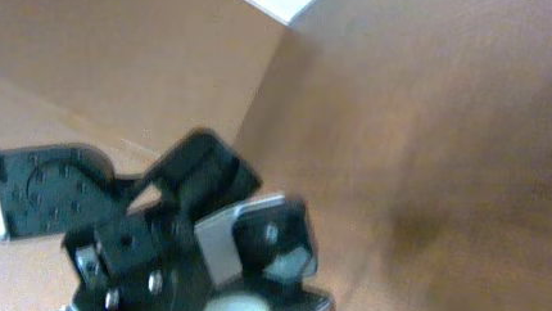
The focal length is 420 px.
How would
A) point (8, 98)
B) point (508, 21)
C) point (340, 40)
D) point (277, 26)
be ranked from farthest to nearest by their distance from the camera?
point (277, 26) → point (8, 98) → point (340, 40) → point (508, 21)

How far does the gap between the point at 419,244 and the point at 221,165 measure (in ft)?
0.48

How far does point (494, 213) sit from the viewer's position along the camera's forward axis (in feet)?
0.74

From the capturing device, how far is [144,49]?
36.50 inches

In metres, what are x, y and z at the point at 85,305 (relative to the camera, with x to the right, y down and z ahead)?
(-0.086, 0.067, 0.184)

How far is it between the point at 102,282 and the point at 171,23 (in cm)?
83.7

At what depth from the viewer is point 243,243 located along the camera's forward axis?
231 mm

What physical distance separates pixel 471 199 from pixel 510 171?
27 millimetres

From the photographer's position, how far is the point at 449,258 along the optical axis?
239mm

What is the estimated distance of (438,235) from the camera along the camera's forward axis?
10.11 inches

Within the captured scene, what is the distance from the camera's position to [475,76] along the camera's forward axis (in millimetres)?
301

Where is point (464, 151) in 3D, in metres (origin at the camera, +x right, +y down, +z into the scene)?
(0.124, -0.003, 0.274)

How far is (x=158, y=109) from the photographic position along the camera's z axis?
0.93m

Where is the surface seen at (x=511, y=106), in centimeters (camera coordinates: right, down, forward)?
(14.5, -3.0, 25.6)

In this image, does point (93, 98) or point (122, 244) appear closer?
point (122, 244)

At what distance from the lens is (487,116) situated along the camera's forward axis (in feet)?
0.89

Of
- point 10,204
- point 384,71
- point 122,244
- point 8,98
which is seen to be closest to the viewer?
point 122,244

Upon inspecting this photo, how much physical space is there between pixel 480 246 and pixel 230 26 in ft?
2.79

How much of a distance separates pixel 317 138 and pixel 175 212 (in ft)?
1.02

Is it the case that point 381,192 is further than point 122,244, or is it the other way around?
point 381,192

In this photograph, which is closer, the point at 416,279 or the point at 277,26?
the point at 416,279

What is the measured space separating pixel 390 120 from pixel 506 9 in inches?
4.76

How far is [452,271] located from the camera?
233mm
